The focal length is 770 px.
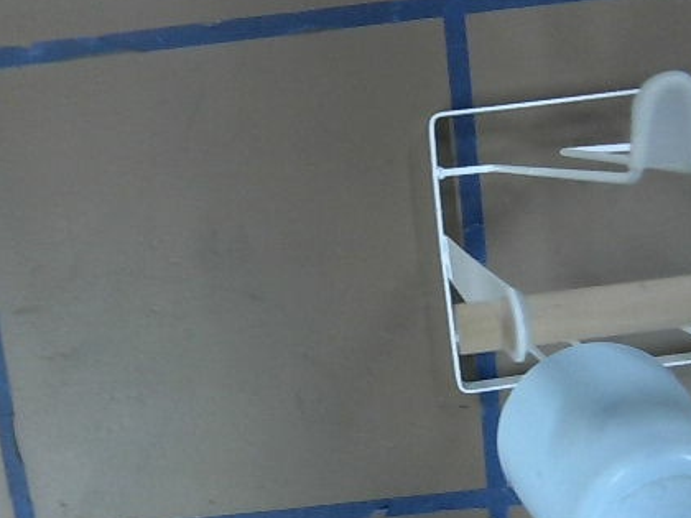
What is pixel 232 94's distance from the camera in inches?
14.25

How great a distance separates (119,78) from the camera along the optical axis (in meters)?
0.363

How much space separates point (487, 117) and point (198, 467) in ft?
0.726

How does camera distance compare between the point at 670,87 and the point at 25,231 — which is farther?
the point at 25,231

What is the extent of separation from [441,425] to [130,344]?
157 mm

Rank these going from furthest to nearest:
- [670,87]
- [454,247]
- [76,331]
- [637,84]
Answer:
[76,331] > [637,84] > [454,247] > [670,87]

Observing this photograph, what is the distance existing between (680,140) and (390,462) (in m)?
0.229

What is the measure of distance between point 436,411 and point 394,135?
0.445ft

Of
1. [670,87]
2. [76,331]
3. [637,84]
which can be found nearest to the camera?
[670,87]

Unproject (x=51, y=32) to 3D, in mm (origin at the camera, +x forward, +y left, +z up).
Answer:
(363, 136, 105)

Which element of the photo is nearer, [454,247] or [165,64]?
[454,247]

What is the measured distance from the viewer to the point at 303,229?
1.203 feet

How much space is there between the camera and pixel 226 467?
380 mm

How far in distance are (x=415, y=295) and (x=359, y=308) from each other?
0.091 ft

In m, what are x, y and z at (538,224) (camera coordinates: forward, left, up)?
(0.361, -0.092, 0.016)

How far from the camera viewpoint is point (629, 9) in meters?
0.350

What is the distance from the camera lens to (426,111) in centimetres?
35.9

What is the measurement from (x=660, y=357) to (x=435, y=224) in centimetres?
12.7

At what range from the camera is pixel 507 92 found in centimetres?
35.6

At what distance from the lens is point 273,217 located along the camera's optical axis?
367 millimetres

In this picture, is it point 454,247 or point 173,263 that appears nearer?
point 454,247

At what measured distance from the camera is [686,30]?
35.0cm

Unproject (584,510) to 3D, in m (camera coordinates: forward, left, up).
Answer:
(0.216, -0.069, -0.072)
